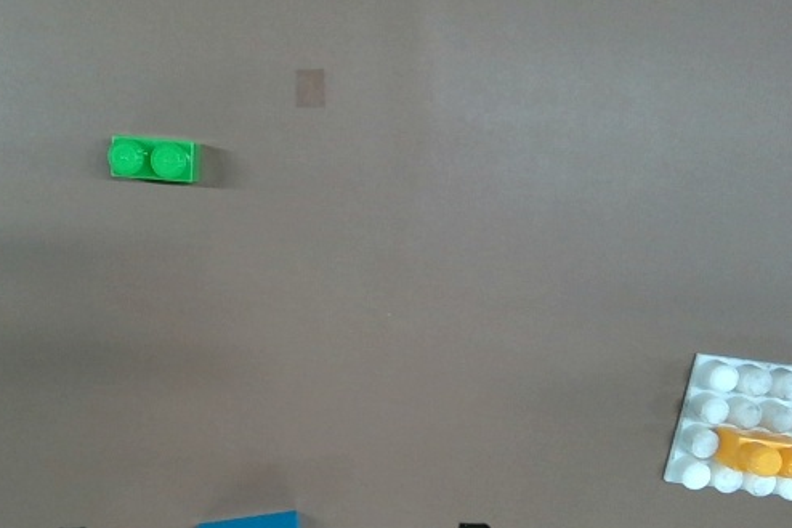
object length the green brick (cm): 6.8
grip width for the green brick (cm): 3.1
